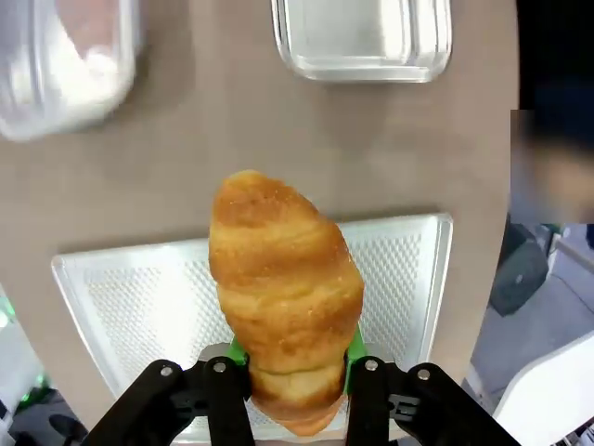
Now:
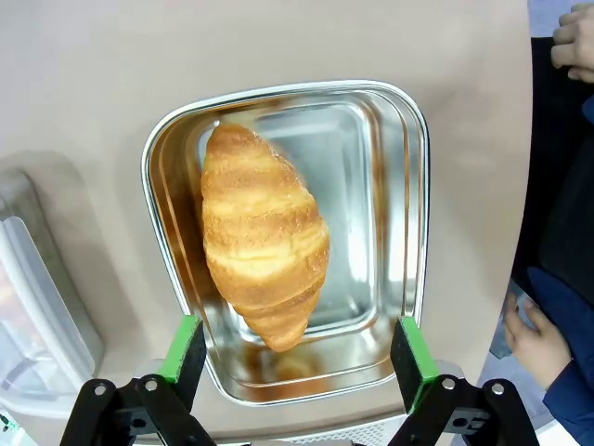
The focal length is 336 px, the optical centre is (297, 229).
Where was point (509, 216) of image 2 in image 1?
[503, 14]
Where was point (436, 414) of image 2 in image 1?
on the gripper
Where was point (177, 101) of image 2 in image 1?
out of view
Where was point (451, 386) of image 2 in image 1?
on the gripper
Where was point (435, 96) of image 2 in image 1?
out of view
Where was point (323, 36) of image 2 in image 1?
out of view
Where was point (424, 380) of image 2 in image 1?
on the gripper
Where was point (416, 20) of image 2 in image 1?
out of view
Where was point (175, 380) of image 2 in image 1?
on the gripper
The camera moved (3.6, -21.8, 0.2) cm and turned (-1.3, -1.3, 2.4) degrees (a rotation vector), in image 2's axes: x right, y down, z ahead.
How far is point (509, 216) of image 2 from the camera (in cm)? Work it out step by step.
Same point in image 1: (503, 14)
Lens distortion: too large to triangulate
Estimated depth ≈ 22.8 cm
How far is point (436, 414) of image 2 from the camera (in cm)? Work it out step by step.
Same point in image 1: it moves with the camera, so can't triangulate
Estimated depth ≈ 7.4 cm
